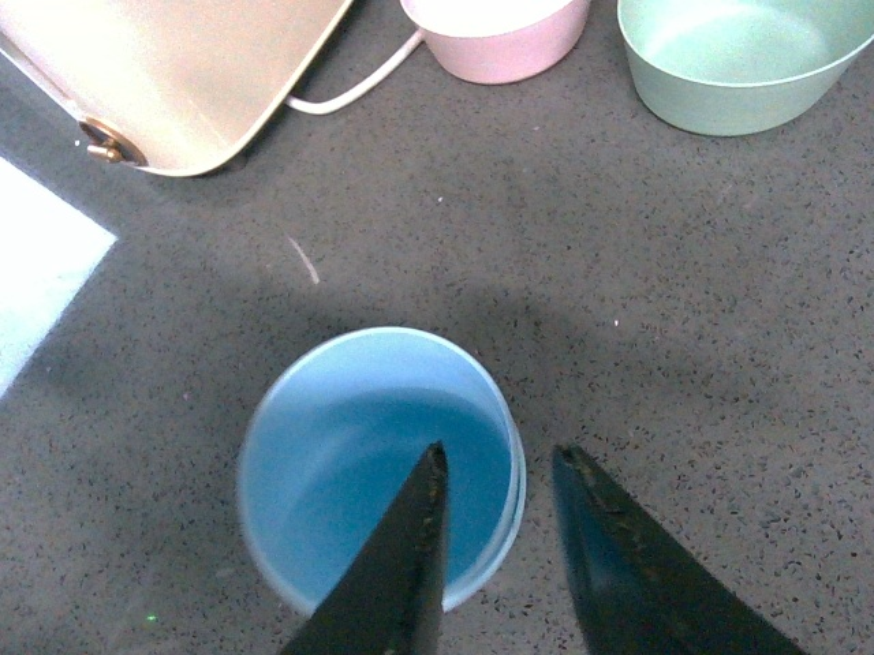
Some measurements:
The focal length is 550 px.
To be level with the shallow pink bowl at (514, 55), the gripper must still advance 0.263 metres.
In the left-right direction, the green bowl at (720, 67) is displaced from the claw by 0.144 metres right.
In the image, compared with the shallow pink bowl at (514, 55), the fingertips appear lower.
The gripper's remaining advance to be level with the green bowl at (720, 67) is 0.249 metres.
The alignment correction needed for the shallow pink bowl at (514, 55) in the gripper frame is 0.034 metres right and 0.053 metres up.
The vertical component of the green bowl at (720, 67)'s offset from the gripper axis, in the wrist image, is 0.049 metres up.
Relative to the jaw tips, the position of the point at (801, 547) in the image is lower.
